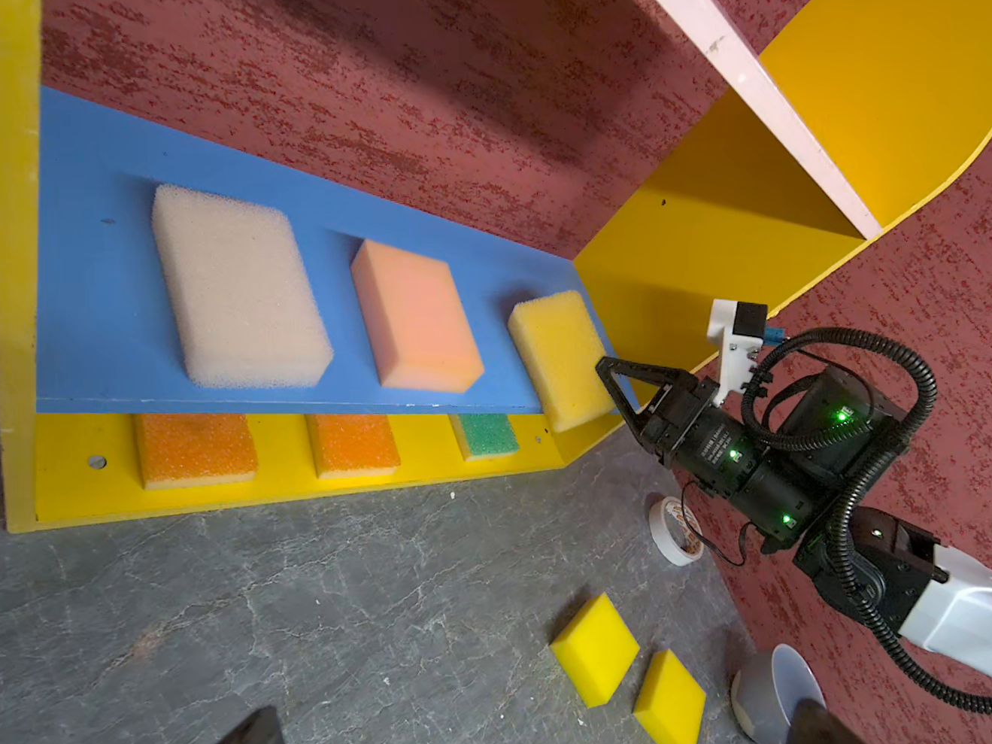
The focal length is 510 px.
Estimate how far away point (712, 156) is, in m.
0.50
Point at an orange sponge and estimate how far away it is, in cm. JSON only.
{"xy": [198, 450], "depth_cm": 36.4}
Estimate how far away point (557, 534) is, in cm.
60.5
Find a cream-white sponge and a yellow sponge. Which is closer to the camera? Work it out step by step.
Cream-white sponge: at (248, 318), depth ~ 27.8 cm
Yellow sponge: at (594, 647), depth ~ 51.7 cm
Compare the depths: 27.8 < 51.7
Closer: cream-white sponge
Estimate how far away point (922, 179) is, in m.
0.39
